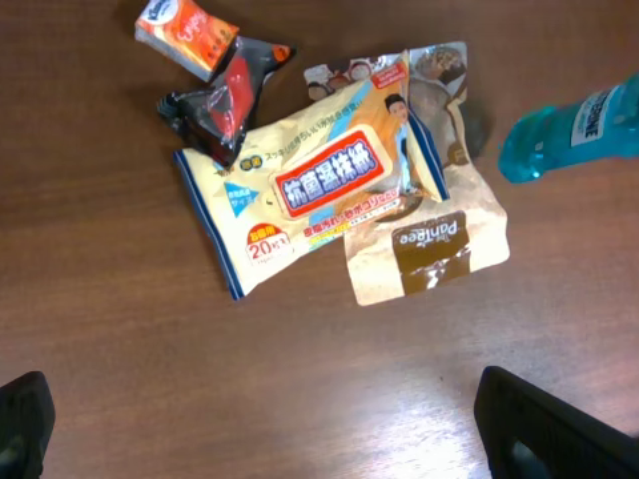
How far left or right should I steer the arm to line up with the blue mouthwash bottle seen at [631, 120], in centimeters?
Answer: From here, 25.4 cm right.
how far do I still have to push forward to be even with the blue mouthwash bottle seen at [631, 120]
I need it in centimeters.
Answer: That'd be 23.4 cm.
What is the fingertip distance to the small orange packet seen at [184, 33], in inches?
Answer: Approximately 13.4 in.
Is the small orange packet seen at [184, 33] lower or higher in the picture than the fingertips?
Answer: In the picture, the small orange packet seen at [184, 33] appears higher than the fingertips.
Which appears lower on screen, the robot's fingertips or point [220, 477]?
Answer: In the picture, point [220, 477] appears lower than the robot's fingertips.
